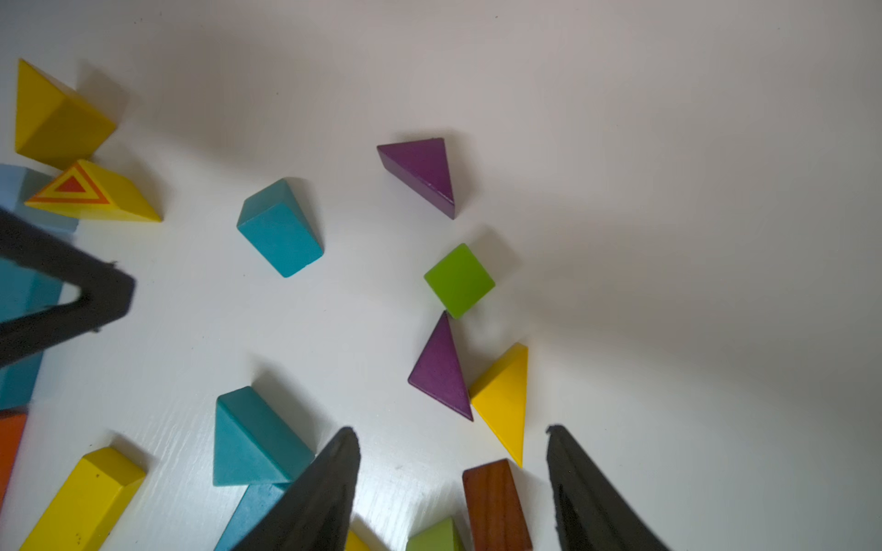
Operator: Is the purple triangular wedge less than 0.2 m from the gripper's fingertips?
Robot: Yes.
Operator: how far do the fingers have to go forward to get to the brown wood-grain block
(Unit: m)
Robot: 0.037 m.
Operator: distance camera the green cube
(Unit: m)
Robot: 0.180 m.
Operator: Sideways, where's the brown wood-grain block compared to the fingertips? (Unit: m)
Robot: Right 0.027 m.
